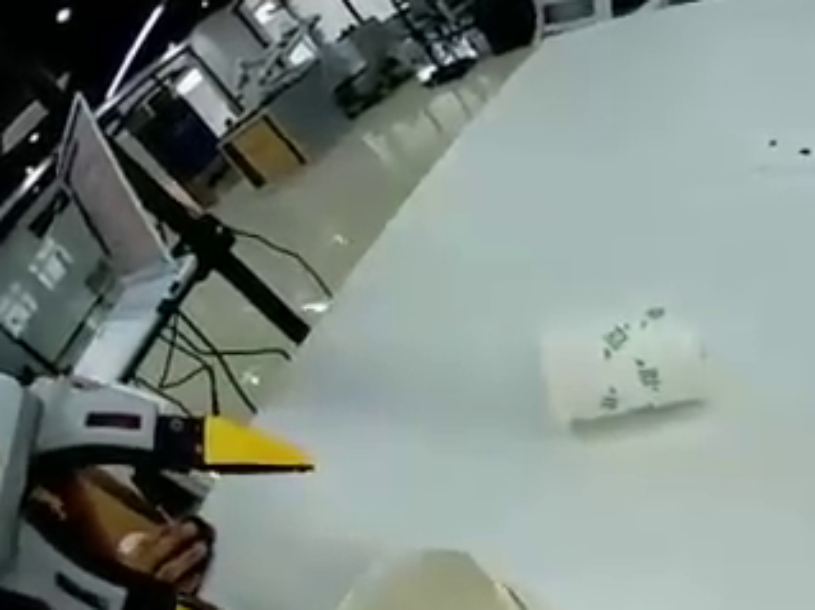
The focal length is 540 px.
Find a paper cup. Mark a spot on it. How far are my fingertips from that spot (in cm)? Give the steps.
Where the fingertips would meet: pixel (510, 603), depth ≈ 12.8 cm
Paper cup: pixel (642, 361), depth ≈ 27.1 cm
Ahead = object depth - fingertip depth = 27.1 - 12.8 = 14.3 cm
Right of the fingertips ≈ 8.2 cm
Down from the fingertips ≈ -6.8 cm
Straight-line distance = sqrt(ahead^2 + right^2 + down^2) = sqrt(14.3^2 + 8.2^2 + (-6.8)^2) = 17.8 cm
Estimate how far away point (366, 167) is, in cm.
347.2
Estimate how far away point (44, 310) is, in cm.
439.0
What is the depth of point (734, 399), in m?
0.285
